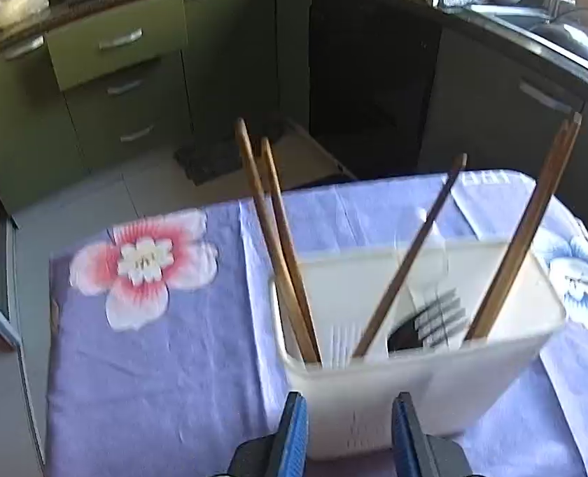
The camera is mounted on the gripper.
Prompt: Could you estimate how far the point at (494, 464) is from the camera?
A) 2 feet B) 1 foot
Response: B) 1 foot

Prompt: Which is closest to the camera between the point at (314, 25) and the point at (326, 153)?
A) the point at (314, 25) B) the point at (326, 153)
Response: A) the point at (314, 25)

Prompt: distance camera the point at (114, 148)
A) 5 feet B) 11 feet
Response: A) 5 feet

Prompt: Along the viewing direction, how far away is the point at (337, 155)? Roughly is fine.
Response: 5 feet

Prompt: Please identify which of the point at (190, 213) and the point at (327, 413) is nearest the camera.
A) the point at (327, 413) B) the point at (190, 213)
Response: A) the point at (327, 413)

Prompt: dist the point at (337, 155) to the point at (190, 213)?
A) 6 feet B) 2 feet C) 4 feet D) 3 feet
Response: C) 4 feet

